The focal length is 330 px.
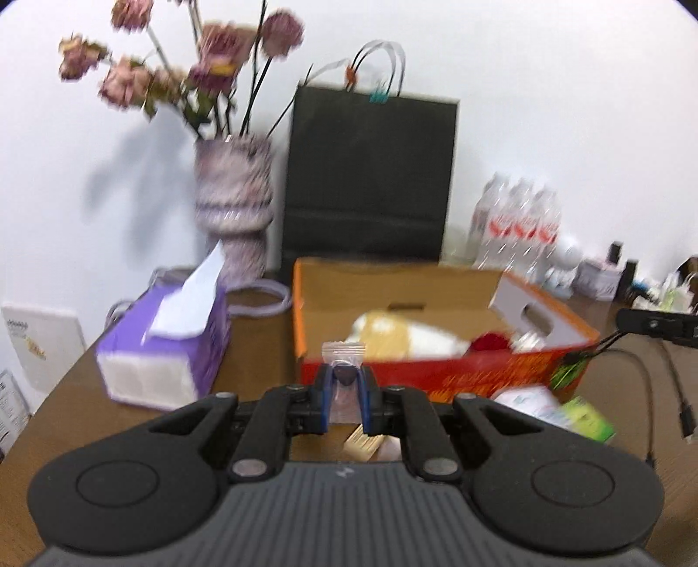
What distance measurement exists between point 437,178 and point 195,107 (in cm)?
39.9

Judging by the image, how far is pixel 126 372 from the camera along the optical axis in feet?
0.767

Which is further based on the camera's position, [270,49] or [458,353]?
[270,49]

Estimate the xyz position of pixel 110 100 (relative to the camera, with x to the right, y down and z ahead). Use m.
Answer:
(-0.301, -0.245, 0.278)

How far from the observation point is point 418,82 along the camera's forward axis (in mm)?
511

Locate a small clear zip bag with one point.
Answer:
[343,356]

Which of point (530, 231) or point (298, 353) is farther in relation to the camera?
point (530, 231)

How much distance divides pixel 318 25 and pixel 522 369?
638mm

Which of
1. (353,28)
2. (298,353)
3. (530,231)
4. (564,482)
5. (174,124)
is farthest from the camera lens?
(530,231)

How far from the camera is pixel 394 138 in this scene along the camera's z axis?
45.8 cm

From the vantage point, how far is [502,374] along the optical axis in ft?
0.896

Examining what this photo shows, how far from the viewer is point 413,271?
0.471 meters

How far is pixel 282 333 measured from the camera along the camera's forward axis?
0.407m

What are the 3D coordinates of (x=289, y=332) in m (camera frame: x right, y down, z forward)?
(-0.072, 0.050, 0.411)

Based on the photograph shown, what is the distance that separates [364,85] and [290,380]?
514mm

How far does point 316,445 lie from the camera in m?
0.248

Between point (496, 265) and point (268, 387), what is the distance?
1.694 ft

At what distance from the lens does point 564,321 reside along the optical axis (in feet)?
1.152
